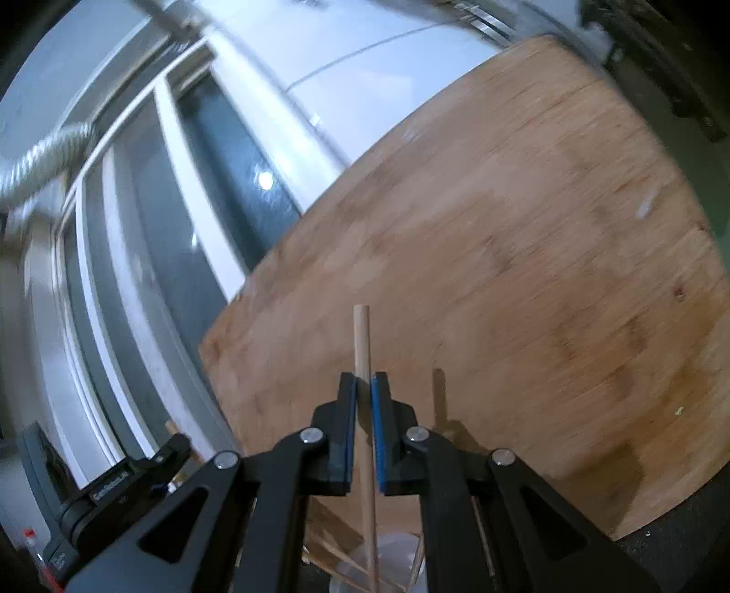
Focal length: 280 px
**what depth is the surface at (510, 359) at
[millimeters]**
147 millimeters

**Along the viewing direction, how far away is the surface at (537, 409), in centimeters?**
13.9 centimeters

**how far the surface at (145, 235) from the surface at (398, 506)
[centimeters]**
62.7 centimeters

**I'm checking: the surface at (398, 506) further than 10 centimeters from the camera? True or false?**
True

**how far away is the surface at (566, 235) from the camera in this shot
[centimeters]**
12.2 centimeters

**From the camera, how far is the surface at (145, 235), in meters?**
0.435 meters

